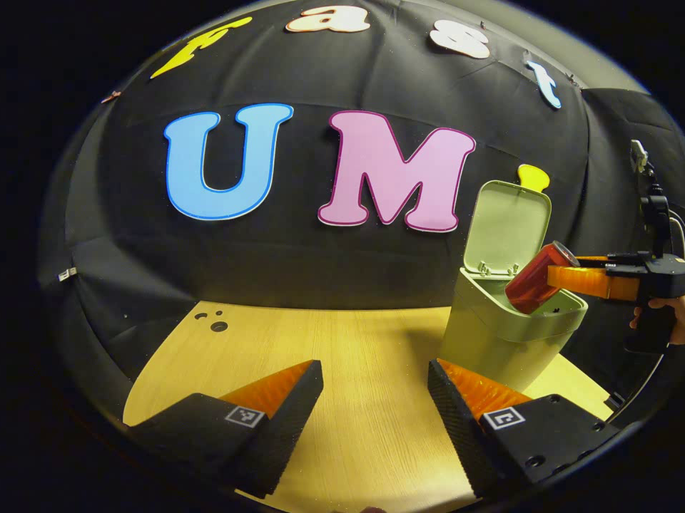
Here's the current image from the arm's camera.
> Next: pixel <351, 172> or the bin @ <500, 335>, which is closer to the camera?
The bin @ <500, 335>.
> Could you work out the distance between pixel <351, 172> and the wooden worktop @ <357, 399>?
About 520 mm.
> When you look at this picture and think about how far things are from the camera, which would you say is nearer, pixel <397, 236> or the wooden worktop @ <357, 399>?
The wooden worktop @ <357, 399>.
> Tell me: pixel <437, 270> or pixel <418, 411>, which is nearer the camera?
Pixel <418, 411>.
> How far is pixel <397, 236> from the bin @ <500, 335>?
About 358 mm.
